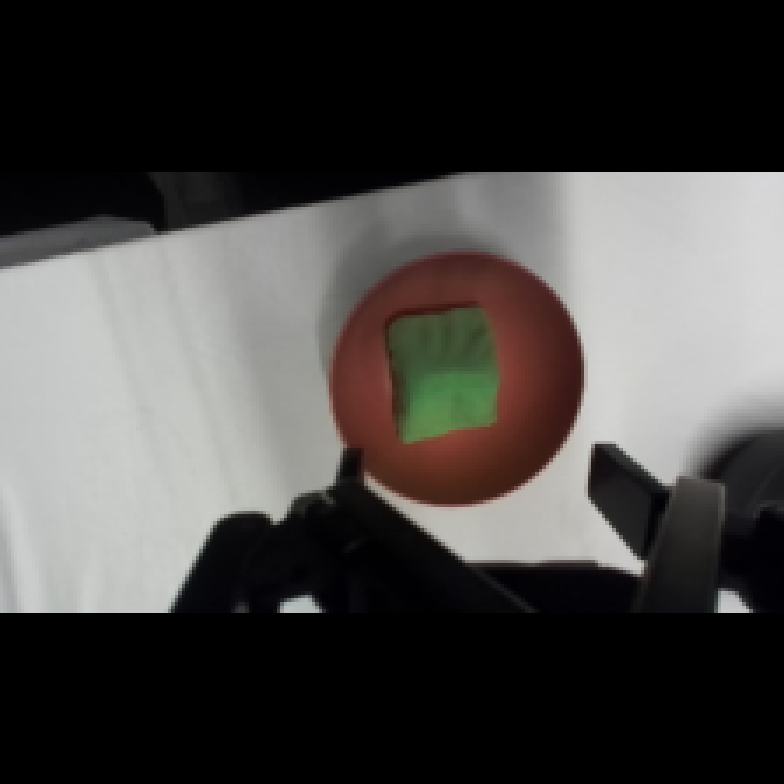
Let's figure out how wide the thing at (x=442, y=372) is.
Around 2.9 in across.
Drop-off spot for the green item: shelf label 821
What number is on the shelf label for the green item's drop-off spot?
The shelf label for the drop-off spot is 821.
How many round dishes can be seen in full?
There is one round dish fully in view.
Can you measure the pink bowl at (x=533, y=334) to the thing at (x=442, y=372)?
I get 3.0 in.
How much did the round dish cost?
I can't tell what the dish cost from a photo.
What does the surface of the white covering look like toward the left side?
Soft creases and folds
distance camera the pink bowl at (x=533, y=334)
12.3 in.
